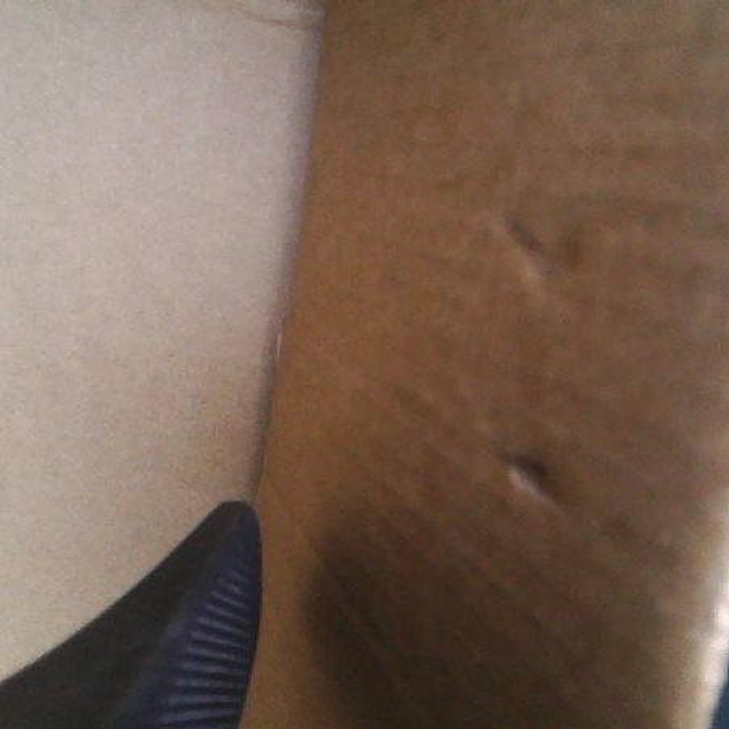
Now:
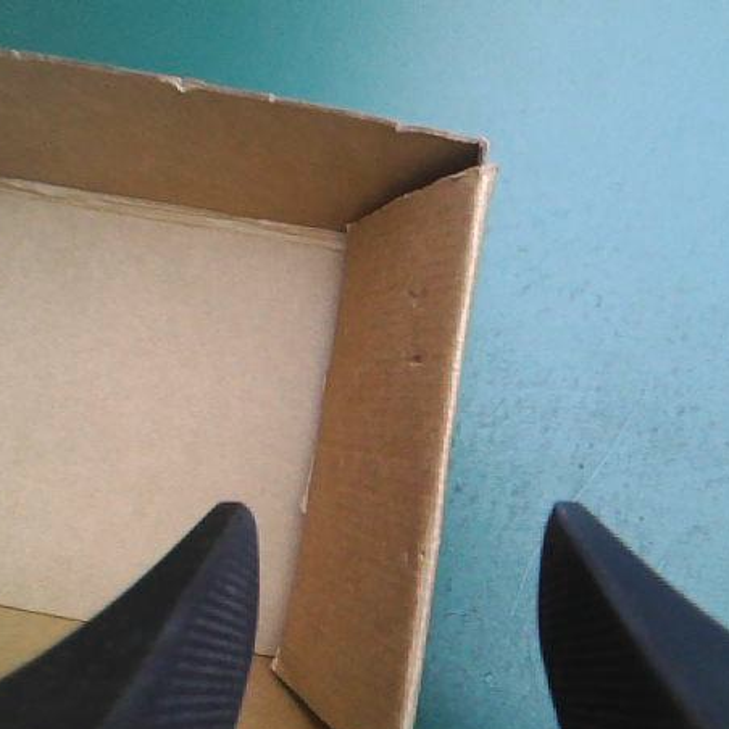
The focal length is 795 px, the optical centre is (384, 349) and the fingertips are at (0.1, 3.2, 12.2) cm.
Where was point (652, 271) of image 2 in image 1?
out of view
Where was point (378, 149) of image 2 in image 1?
out of view
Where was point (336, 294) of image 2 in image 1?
[296, 111]
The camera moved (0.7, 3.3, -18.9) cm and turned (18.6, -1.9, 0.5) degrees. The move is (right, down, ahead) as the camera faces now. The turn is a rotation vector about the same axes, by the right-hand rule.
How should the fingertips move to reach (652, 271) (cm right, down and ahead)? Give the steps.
In image 1: out of view, so can't triangulate
Estimated depth ≈ 34.0 cm
Right of the camera = (x − centre x) × depth ÷ focal length = (652 − 384) × 34.0 ÷ 795 = 11.5 cm
Down from the camera = (y − centre y) × depth ÷ focal length = (271 − 349) × 34.0 ÷ 795 = -3.3 cm
Offset = (right, down, depth) − fingertips = (11.5, -3.3, 34.0) − (0.1, 3.2, 12.2) = (11.4, -6.5, 21.8) cm
Between the fingers? no
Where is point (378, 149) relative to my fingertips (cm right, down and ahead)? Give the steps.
In image 1: out of view, so can't triangulate
Estimated depth ≈ 25.3 cm
Right of the camera = (x − centre x) × depth ÷ focal length = (378 − 384) × 25.3 ÷ 795 = -0.2 cm
Down from the camera = (y − centre y) × depth ÷ focal length = (149 − 349) × 25.3 ÷ 795 = -6.4 cm
Offset = (right, down, depth) − fingertips = (-0.2, -6.4, 25.3) − (0.1, 3.2, 12.2) = (-0.3, -9.6, 13.1) cm
Between the fingers? no
